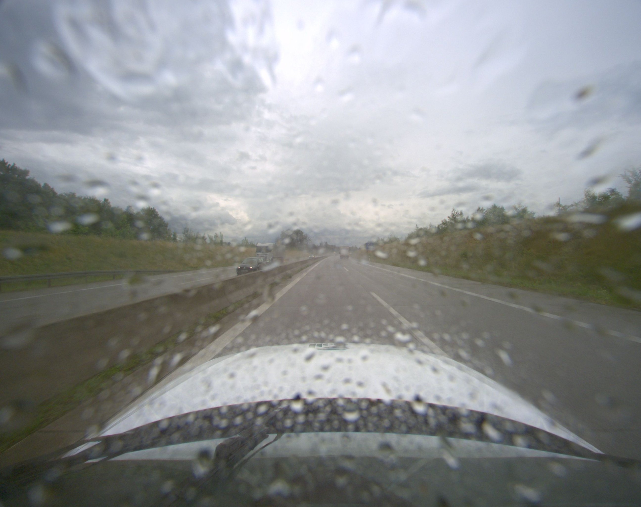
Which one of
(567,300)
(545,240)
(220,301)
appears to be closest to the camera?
(220,301)

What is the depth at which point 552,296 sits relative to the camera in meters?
8.20

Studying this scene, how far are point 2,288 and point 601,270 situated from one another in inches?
1215

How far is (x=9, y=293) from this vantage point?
11.5 meters

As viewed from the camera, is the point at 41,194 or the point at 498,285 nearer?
the point at 498,285

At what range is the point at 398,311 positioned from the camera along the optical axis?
6.21 meters

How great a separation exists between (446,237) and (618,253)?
23.9 metres

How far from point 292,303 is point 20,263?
21.4 metres

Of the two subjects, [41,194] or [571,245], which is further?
[41,194]

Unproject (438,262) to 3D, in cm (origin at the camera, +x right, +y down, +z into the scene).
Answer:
(1276, 109, 2692)

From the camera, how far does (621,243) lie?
11.9m

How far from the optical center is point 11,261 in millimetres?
15842

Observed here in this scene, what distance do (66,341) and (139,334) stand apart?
100cm

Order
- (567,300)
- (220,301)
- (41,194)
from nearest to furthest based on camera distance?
(220,301) → (567,300) → (41,194)

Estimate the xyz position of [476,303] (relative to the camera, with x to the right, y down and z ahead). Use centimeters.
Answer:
(456, 153, 720)

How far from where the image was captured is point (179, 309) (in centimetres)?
490

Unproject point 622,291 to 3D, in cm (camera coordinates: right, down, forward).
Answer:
(1170, 152, 942)

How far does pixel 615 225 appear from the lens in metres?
13.2

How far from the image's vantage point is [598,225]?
46.8 ft

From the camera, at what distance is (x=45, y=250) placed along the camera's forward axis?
737 inches

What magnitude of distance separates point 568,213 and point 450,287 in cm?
1485

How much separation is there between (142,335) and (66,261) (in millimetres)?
23182

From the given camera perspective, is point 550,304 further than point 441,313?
Yes
